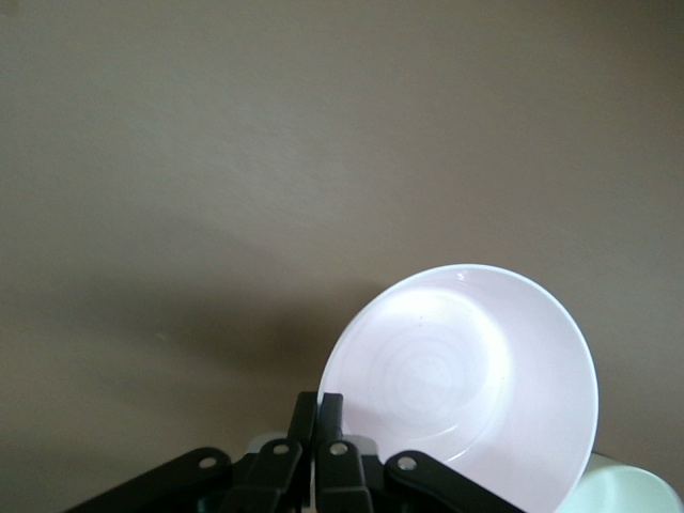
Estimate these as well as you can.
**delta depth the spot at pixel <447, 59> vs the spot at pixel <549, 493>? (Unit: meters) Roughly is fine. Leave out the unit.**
0.12

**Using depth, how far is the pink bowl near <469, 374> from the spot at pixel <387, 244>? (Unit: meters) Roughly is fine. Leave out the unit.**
0.11

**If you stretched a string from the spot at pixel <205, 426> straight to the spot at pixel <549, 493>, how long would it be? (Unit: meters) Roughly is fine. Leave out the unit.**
0.20

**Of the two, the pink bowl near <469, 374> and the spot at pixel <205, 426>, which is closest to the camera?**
pink bowl near <469, 374>

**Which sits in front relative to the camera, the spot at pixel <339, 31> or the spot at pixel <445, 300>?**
spot at pixel <445, 300>

